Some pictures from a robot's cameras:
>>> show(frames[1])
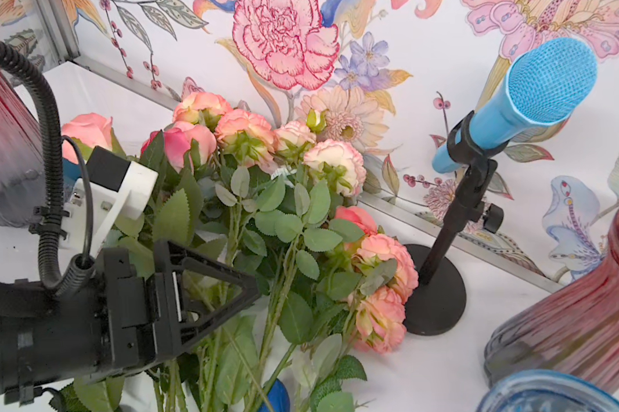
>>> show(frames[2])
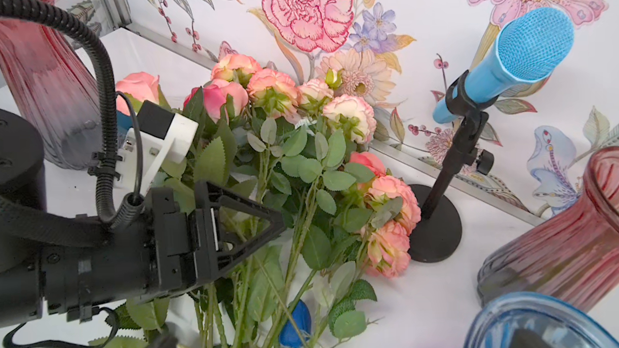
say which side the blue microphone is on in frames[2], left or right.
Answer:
right
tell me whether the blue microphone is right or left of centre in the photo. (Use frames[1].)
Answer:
right
